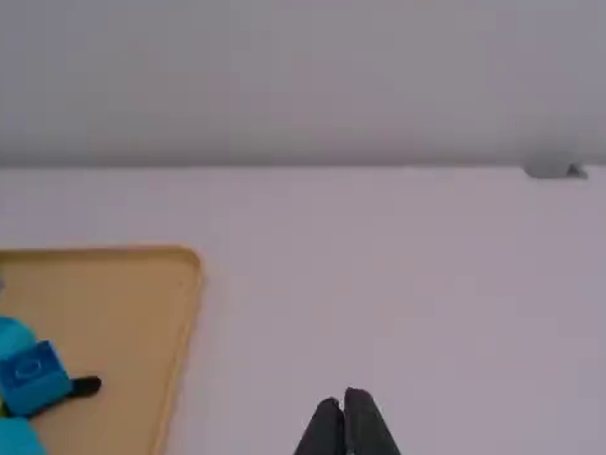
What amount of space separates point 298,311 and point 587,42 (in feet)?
1.365

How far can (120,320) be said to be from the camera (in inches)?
14.40

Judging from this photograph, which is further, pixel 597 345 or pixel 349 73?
pixel 349 73

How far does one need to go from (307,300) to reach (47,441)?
184mm

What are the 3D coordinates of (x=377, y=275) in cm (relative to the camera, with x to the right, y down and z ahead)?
(6.1, 3.9, 40.0)

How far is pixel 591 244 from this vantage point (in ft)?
1.385

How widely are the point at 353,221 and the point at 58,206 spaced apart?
29.0 centimetres

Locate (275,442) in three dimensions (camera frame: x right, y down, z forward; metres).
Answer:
(-0.015, 0.122, 0.281)

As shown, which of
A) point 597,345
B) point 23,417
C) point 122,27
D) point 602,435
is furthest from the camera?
point 122,27

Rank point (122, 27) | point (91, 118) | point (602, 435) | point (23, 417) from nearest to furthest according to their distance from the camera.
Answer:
1. point (602, 435)
2. point (23, 417)
3. point (122, 27)
4. point (91, 118)

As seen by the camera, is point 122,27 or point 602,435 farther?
point 122,27

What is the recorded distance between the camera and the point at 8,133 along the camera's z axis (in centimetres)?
58.3

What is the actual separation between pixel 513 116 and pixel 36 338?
504 millimetres

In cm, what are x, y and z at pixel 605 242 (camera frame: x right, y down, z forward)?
(27.1, 1.3, 42.5)

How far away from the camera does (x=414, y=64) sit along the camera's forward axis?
522 mm

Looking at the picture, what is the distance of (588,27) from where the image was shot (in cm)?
49.3

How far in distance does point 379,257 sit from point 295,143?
211 mm

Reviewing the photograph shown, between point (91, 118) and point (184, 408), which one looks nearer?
point (184, 408)

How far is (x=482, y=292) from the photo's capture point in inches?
14.88

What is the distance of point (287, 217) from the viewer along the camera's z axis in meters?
0.476

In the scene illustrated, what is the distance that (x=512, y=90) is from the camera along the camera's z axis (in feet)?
1.744

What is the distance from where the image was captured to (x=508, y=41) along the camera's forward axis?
50.5 cm

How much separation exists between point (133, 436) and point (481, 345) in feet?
0.743
